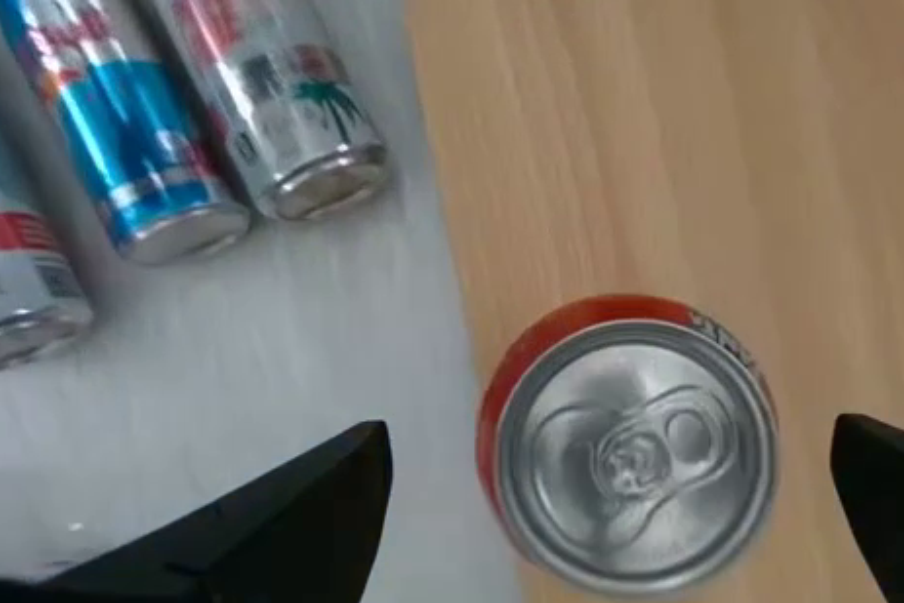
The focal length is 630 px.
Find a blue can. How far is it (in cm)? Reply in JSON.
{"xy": [172, 213], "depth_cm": 24.3}
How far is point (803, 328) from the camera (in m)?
0.221
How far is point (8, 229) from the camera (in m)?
0.253
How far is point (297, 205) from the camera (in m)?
0.258
